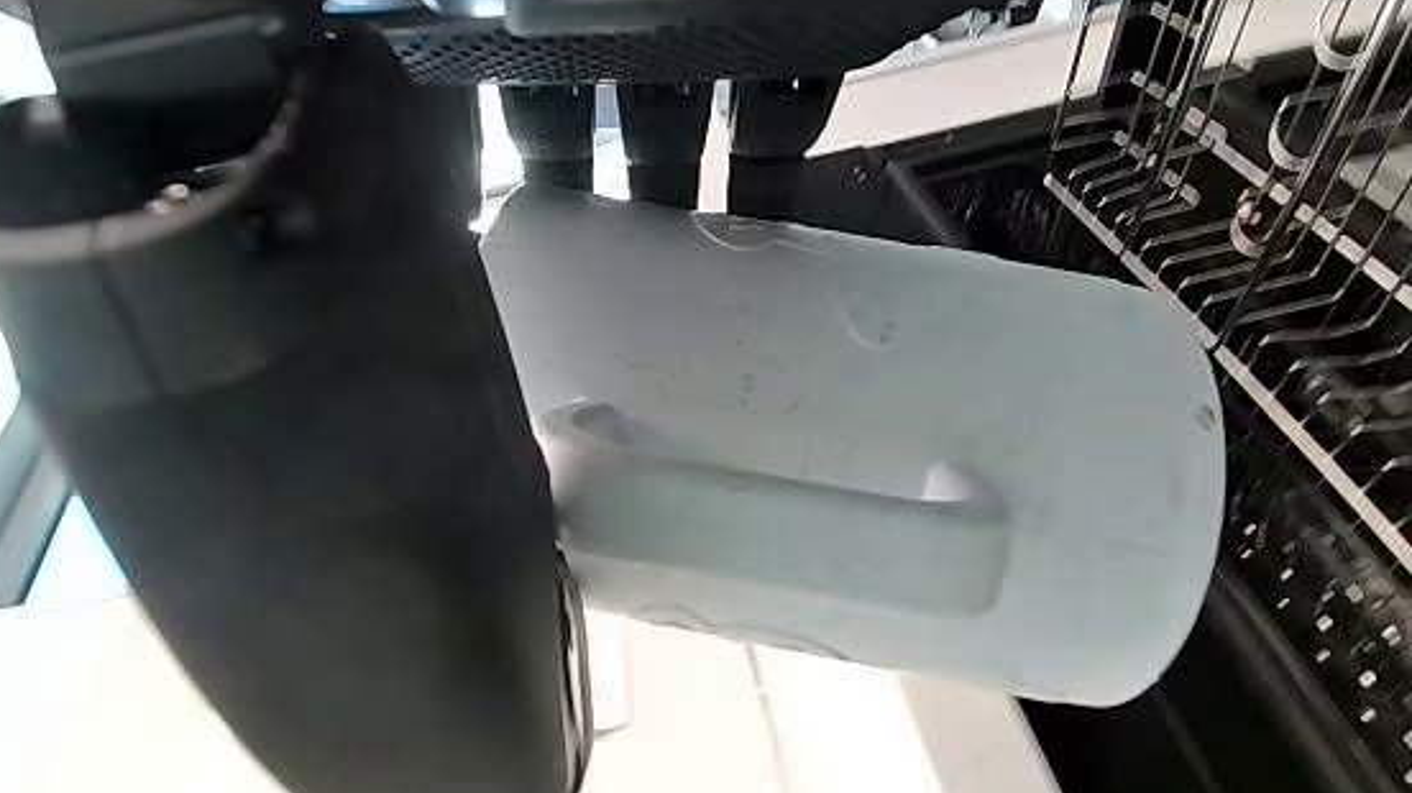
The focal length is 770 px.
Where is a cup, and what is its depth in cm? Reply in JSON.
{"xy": [876, 448], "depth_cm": 8.9}
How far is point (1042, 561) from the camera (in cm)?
8.6
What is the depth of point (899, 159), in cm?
58.6
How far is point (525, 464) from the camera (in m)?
0.063
